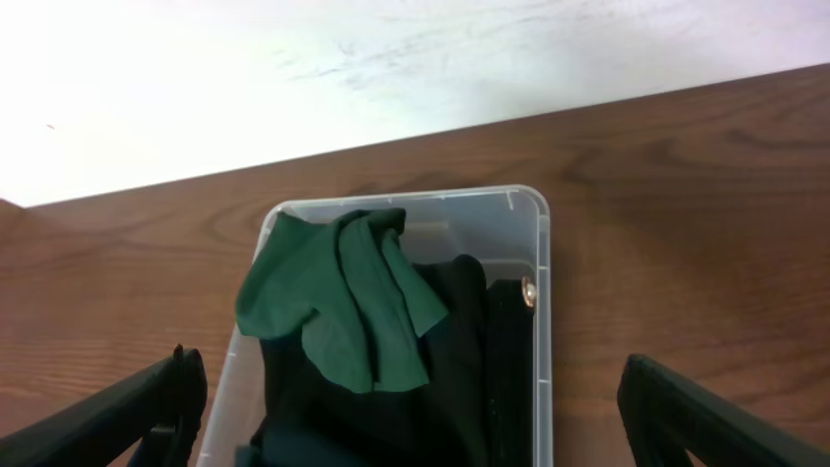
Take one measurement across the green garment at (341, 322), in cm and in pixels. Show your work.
Actual span ~ 13.5 cm
Opposite edges: (338, 220), (344, 386)
Span in the image = sqrt((344 - 338)**2 + (386 - 220)**2) = 166 px
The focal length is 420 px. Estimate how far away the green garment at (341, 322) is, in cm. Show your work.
Distance from the camera = focal length * actual span / span in the image = 420 * 13.5 / 166 = 34.2 cm
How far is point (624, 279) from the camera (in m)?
0.415
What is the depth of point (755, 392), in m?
0.345
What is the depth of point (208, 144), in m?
0.624
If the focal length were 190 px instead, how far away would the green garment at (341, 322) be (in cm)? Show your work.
Distance from the camera = focal length * actual span / span in the image = 190 * 13.5 / 166 = 15.5 cm
